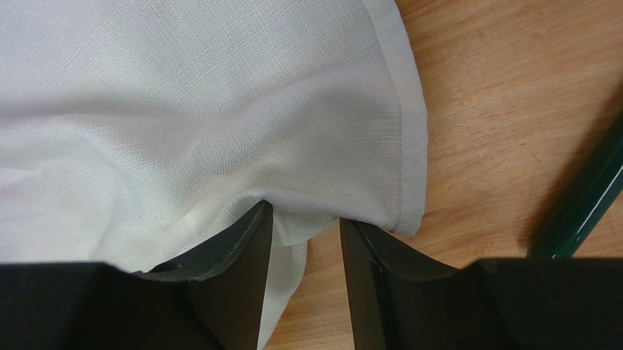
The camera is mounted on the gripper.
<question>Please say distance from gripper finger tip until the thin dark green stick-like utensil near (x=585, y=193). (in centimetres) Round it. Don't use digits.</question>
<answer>eleven centimetres</answer>
